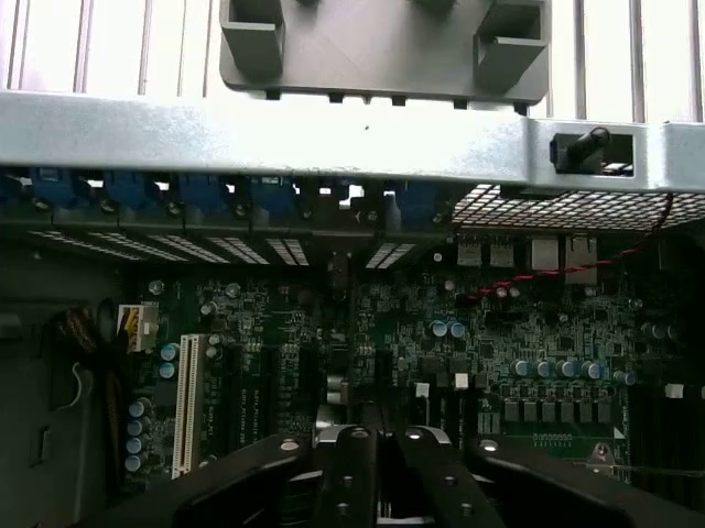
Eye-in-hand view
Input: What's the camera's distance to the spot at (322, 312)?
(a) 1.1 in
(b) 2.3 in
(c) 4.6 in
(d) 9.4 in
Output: (d)
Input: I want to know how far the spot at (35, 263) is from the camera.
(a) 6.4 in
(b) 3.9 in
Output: (a)
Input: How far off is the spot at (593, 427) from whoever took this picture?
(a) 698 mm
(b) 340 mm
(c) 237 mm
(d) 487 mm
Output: (c)
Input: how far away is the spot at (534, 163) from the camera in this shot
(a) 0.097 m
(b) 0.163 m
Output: (a)
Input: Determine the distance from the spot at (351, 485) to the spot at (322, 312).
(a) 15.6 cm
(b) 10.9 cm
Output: (a)
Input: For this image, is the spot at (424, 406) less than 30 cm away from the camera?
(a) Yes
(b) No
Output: (a)
